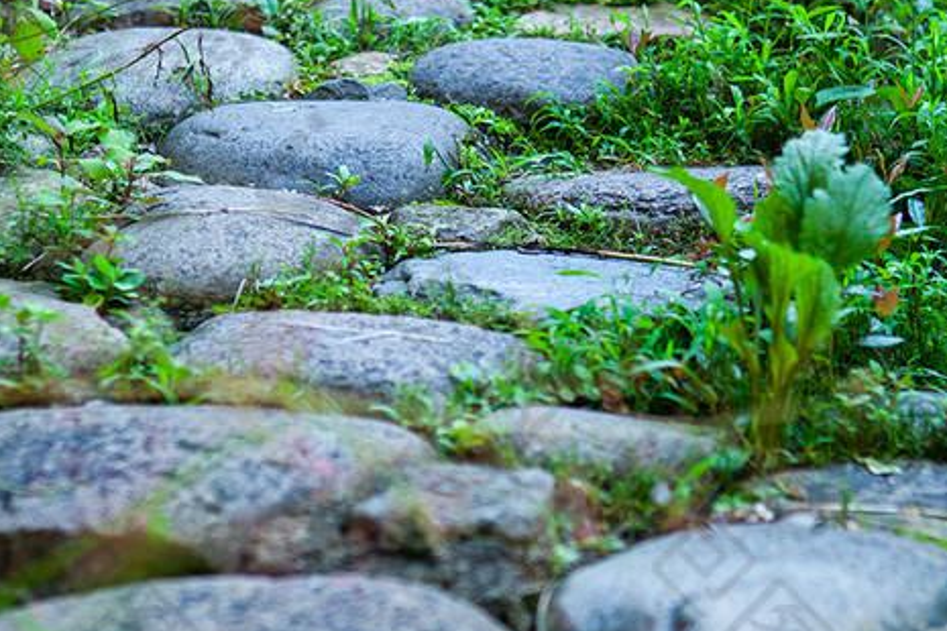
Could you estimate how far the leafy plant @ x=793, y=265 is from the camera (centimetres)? 168.2
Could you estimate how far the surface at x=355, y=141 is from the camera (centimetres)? 208.3
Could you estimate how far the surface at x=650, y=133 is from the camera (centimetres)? 214.4
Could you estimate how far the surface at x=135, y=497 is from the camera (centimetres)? 153.4
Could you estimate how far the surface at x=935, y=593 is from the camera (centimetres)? 154.3
